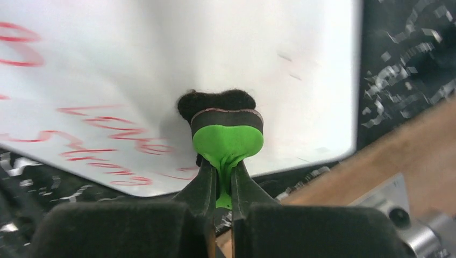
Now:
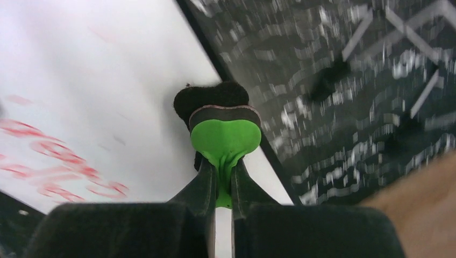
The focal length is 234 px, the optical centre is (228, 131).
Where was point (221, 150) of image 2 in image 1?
moved
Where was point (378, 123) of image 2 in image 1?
[415, 38]
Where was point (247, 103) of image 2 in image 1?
moved
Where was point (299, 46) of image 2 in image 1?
out of view
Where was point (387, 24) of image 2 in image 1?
out of view
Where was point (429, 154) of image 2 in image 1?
out of view
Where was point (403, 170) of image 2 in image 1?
[430, 100]
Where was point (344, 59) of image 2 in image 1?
out of view
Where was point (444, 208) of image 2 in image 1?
out of view
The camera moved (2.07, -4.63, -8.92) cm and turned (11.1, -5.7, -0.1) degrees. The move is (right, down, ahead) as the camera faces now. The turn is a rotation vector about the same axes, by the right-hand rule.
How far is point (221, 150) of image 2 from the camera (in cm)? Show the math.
In image 1: it moved, so can't triangulate
Depth by eye ≈ 11.5 cm
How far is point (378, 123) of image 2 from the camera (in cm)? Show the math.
In image 1: (415, 38)
Lens distortion: small
With the camera's turn undone = (415, 38) rotated by (-11.1, 5.7, 0.1) degrees = (444, 82)
Shift in x = 444 - 378 = 66 px
Pixels from centre = 444 - 228 = 216 px
Depth = (focal length × move right - pixels from centre × move ahead) / shift = (234 × 2.07 - 216 × (-8.92)) / 66 = (484.38 - (-1926.72)) / 66 = 2411.1 / 66 = 36.5 cm
